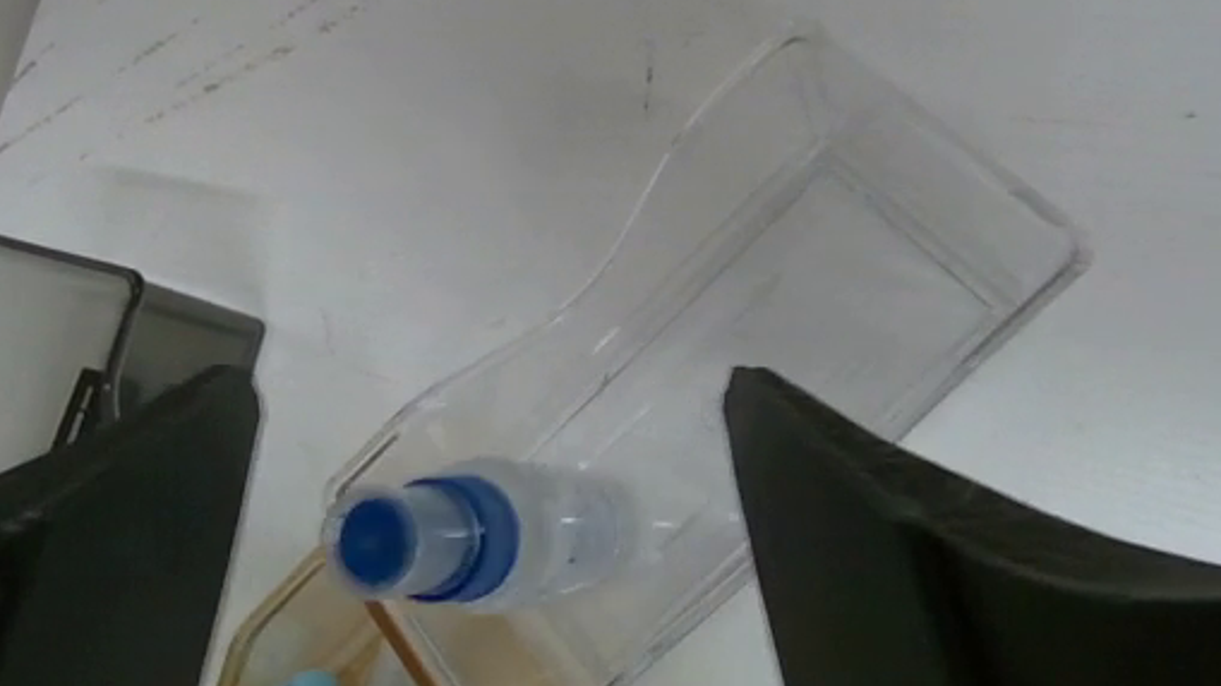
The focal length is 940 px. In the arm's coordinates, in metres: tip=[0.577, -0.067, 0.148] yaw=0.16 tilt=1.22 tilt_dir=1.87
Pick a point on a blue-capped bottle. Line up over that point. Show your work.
Blue-capped bottle: at (495, 538)
Going straight down, the gripper lands at: (672, 464)
Gap right in the image ≈ -0.024 m
Gap up in the image ≈ -0.021 m
Image right, in the arm's axes = (cos(yaw), sin(yaw)) = (cos(0.16), sin(0.16)) = (0.987, 0.159)
Image up, in the arm's axes = (-sin(yaw), cos(yaw)) = (-0.159, 0.987)
Move = gap right × image right + gap up × image up = -0.024 × (0.987, 0.159) + (-0.021) × (-0.159, 0.987) = (-0.020, -0.025) m
Target = tip + move = (0.577, -0.067) + (-0.020, -0.025) = (0.557, -0.092) m
Length of the move = √((-0.020)² + (-0.025)²) = 0.032 m
Already lined up (within 0.02 m)? 0.032 ≥ 0.02, so no
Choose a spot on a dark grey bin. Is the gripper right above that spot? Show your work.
Dark grey bin: at (39, 332)
Going straight down, the gripper lands at: (672, 464)
Gap right in the image ≈ -0.212 m
Gap up in the image ≈ 0.053 m
Image right, in the arm's axes = (cos(yaw), sin(yaw)) = (cos(0.16), sin(0.16)) = (0.987, 0.159)
Image up, in the arm's axes = (-sin(yaw), cos(yaw)) = (-0.159, 0.987)
Move = gap right × image right + gap up × image up = -0.212 × (0.987, 0.159) + 0.053 × (-0.159, 0.987) = (-0.218, 0.019) m
Target = tip + move = (0.577, -0.067) + (-0.218, 0.019) = (0.359, -0.048) m
Length of the move = √((-0.218)² + 0.019²) = 0.219 m
Lined up (within 0.02 m)? 0.219 ≥ 0.02, so no
